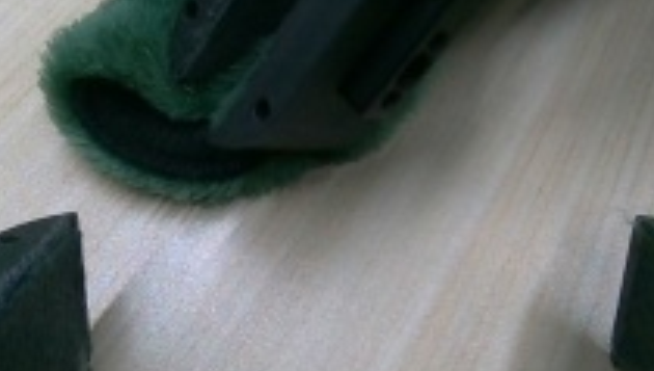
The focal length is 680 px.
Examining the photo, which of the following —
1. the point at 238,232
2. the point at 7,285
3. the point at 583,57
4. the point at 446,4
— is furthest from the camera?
the point at 583,57

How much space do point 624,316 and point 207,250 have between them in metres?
0.063

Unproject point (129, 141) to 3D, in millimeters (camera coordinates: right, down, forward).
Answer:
(-33, -7, 111)

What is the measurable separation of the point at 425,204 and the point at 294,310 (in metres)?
0.029

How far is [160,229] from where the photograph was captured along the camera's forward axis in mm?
112

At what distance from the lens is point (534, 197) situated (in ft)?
0.387

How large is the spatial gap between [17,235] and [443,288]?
64 millimetres

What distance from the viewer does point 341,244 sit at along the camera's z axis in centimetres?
11.2

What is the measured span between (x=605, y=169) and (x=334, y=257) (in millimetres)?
51

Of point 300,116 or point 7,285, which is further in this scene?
point 300,116

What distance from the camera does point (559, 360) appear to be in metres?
0.104

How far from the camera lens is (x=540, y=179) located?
12.0cm

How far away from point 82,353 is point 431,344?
51 millimetres

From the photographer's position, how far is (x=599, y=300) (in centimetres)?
10.9

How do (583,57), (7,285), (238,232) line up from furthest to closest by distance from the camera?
(583,57)
(238,232)
(7,285)

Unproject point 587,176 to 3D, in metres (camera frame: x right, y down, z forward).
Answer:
(0.045, -0.001, 0.120)

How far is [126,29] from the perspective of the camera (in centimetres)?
10.6

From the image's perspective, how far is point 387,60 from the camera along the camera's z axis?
0.093 m

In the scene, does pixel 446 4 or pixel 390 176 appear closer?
pixel 446 4

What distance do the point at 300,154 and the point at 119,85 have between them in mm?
32

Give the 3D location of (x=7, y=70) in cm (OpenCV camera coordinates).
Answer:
(-6.1, -2.2, 12.7)

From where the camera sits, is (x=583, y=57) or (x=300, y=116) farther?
(x=583, y=57)

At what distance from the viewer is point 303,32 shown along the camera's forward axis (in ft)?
0.298
